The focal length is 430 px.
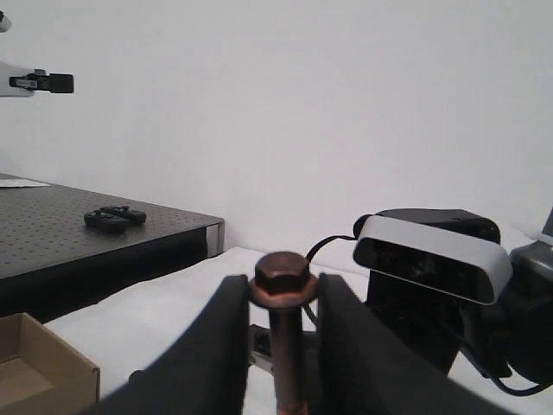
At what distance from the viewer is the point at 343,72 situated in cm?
80.7

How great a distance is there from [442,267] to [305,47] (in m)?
0.703

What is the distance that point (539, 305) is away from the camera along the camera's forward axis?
26.8 centimetres

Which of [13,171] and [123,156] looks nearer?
[123,156]

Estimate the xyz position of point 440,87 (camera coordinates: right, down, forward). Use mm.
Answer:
(279, -173, 734)

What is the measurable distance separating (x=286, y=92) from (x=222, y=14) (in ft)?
0.749

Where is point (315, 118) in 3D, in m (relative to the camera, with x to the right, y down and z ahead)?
(0.076, -0.140, 0.841)

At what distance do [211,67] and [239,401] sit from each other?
914 mm

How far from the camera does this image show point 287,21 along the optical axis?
84.9 centimetres

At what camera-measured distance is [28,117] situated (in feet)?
4.215

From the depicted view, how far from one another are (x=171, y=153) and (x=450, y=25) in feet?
2.146

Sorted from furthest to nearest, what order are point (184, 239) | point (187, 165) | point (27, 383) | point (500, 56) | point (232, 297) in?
point (187, 165) → point (184, 239) → point (500, 56) → point (27, 383) → point (232, 297)

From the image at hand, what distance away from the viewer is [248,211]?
939 millimetres

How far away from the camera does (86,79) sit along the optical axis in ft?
3.737

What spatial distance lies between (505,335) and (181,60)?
883 mm

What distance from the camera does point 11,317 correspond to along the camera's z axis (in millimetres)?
444

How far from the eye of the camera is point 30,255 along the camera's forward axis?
2.020ft

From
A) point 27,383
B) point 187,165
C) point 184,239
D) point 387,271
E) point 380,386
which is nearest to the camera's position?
point 380,386

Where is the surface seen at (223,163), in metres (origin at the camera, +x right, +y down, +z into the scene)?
(-0.121, -0.057, 0.959)

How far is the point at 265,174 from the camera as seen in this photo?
90.8 cm

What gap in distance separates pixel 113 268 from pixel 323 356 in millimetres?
645

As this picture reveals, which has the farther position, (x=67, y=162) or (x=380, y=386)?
(x=67, y=162)

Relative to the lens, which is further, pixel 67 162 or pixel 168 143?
pixel 67 162
